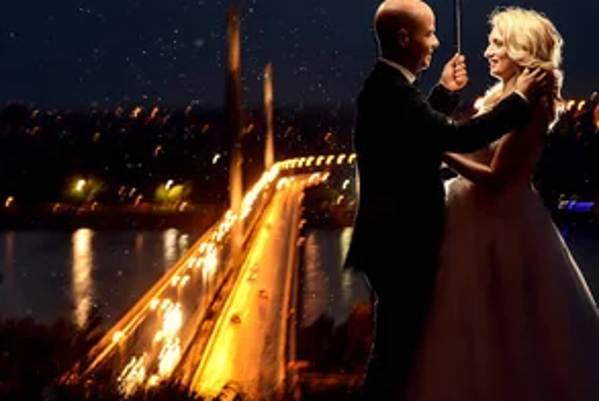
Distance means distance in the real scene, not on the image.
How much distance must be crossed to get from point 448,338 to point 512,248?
1.70 ft

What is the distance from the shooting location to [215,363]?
3013cm

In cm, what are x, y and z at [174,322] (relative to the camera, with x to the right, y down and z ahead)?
(-209, 204, 2538)

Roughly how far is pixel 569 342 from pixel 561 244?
0.47 metres

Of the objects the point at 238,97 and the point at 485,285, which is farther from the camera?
the point at 238,97

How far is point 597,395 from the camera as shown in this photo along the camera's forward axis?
7.00 meters

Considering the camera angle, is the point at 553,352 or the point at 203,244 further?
the point at 203,244

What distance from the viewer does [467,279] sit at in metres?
6.93

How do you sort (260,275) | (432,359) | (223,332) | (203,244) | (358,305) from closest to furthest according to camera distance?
(432,359) < (358,305) < (223,332) < (203,244) < (260,275)

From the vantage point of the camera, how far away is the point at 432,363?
22.6 ft

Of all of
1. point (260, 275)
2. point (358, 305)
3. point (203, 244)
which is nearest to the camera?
point (358, 305)

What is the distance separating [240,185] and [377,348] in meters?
40.1

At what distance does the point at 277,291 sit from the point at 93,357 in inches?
1198

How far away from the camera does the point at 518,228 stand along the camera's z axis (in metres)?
7.03

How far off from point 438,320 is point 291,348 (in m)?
22.2

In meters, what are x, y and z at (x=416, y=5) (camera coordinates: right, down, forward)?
(0.53, -0.89, 6.86)

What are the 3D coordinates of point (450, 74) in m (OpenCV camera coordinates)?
(0.71, -0.59, 7.06)

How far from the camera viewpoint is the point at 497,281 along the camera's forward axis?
696 centimetres

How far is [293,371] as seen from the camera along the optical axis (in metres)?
19.5

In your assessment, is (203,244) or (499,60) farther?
(203,244)

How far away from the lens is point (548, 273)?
7014mm

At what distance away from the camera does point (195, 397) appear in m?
10.6

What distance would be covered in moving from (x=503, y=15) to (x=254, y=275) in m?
43.7
